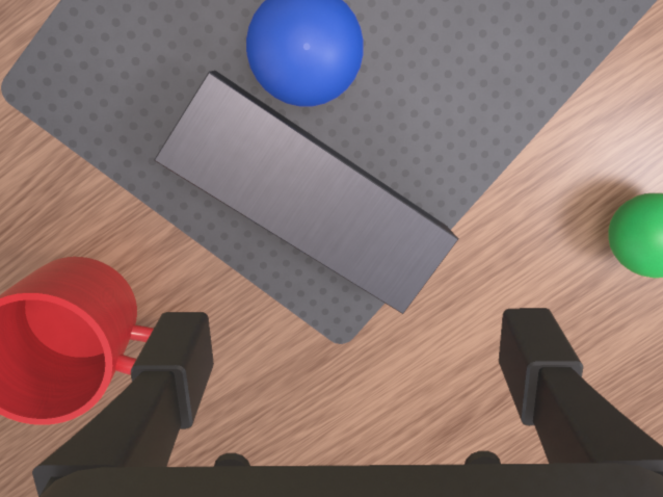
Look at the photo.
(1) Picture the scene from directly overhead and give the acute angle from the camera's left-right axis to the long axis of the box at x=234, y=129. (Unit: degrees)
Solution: 34 deg
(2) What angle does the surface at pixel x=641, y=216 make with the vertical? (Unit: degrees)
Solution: 27 deg
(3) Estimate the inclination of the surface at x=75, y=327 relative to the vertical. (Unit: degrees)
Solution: 90 deg
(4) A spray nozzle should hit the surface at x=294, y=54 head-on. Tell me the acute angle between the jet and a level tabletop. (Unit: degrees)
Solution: 78 deg
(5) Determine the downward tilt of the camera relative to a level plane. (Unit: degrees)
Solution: 72 deg
